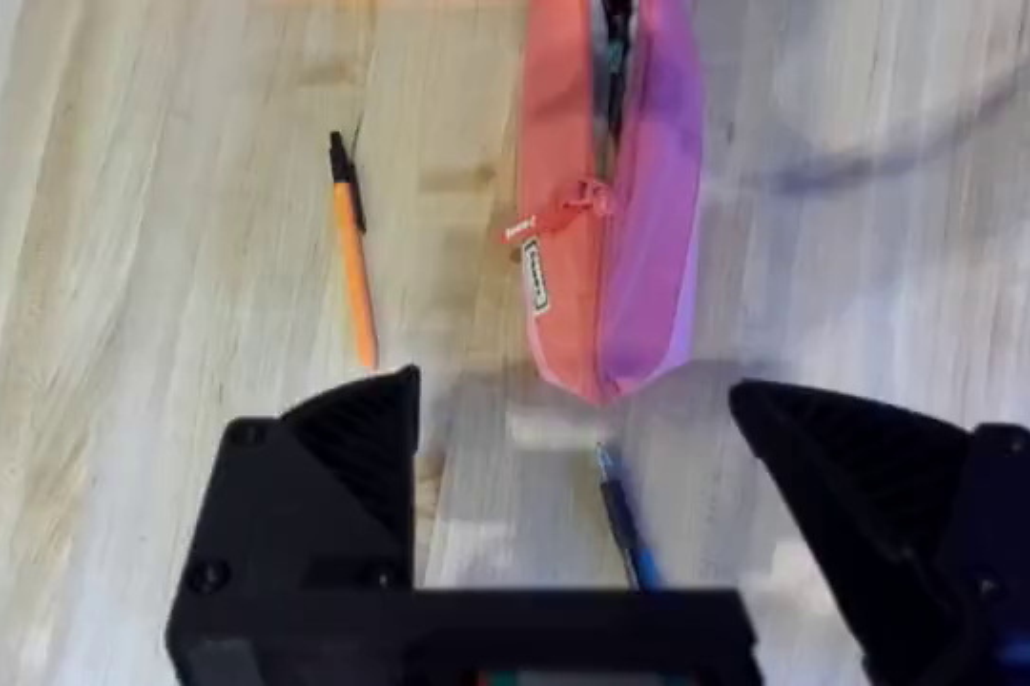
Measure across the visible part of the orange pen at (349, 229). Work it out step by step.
True size: about 14.2 cm
Edge pixels: (340, 135), (364, 366)
Apparent size = sqrt((364 - 340)^2 + (366 - 135)^2) = 232 px
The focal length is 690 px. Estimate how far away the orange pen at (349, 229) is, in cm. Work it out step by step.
Distance = focal length * true size / apparent size = 690 * 14.2 / 232 = 42.2 cm
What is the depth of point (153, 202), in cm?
45.5
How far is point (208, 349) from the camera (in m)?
0.432
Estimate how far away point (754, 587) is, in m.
0.339
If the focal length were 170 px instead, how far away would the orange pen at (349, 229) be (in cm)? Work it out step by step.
Distance = focal length * true size / apparent size = 170 * 14.2 / 232 = 10.4 cm
